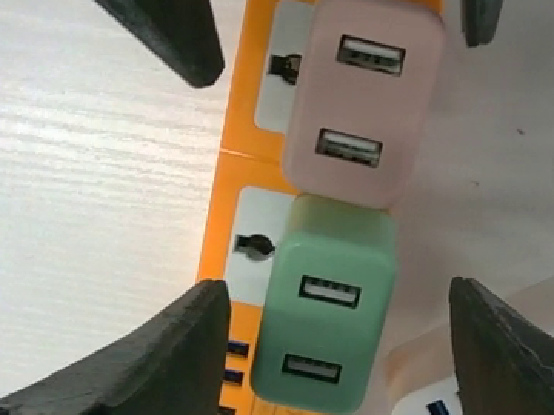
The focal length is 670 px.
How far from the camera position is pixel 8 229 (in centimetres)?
22.6

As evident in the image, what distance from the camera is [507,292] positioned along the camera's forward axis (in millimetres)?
210

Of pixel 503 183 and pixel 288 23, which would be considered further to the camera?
pixel 503 183

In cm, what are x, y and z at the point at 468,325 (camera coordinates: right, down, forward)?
(3.6, 2.2, 12.1)

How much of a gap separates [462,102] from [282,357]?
0.331 ft

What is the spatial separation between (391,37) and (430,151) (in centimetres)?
8.5

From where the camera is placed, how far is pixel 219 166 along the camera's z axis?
18.1 centimetres

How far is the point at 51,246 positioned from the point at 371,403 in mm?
120

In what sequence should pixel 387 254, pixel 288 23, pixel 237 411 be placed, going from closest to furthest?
1. pixel 387 254
2. pixel 288 23
3. pixel 237 411

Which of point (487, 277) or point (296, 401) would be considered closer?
point (296, 401)

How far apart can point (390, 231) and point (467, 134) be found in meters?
0.071

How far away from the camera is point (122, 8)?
0.373 feet

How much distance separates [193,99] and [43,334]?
0.320ft

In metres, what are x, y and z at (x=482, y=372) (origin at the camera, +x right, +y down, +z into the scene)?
(0.035, 0.028, 0.109)

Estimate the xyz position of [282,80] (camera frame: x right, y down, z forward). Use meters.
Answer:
(0.002, -0.032, 0.171)

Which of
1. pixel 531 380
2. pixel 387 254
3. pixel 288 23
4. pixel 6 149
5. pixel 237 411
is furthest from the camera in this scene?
pixel 6 149

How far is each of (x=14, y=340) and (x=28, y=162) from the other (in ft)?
0.209

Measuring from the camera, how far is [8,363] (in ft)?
0.786

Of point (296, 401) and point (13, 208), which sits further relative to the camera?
point (13, 208)

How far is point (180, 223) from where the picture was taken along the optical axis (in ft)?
0.716

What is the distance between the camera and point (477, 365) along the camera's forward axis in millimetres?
113

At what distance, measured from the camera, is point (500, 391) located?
9.6 centimetres

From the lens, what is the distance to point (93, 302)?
22.9 centimetres
